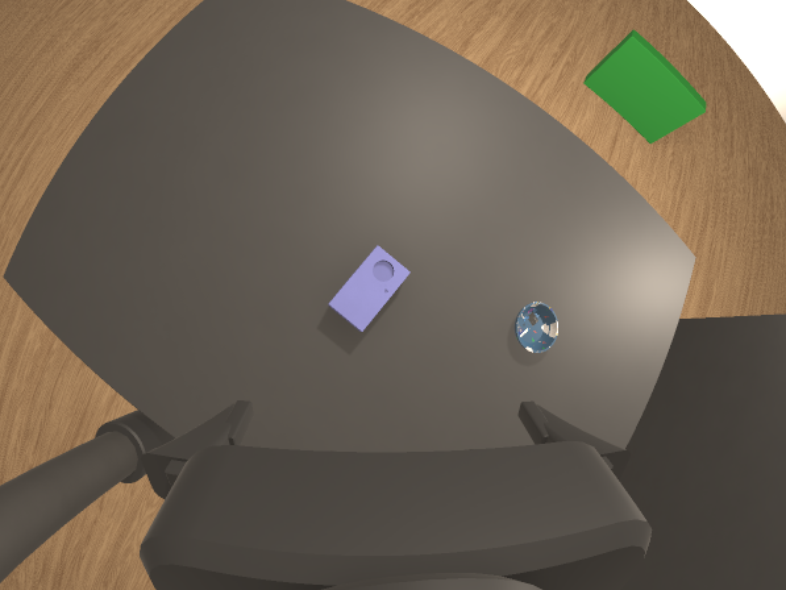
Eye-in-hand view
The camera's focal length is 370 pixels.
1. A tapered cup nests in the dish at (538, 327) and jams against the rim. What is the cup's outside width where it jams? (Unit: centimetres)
6.2 centimetres
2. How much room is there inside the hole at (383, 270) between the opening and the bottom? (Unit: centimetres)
0.6 centimetres
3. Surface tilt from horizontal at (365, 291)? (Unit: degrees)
0°
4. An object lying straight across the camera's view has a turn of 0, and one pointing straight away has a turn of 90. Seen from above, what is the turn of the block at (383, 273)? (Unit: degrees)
51°
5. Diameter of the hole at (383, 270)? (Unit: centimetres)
2.5 centimetres
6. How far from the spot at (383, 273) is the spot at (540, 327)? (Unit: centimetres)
23.1 centimetres
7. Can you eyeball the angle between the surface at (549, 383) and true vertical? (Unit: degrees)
90°
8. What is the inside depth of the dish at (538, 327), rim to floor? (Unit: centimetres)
2.0 centimetres
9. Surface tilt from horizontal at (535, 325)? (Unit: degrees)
1°
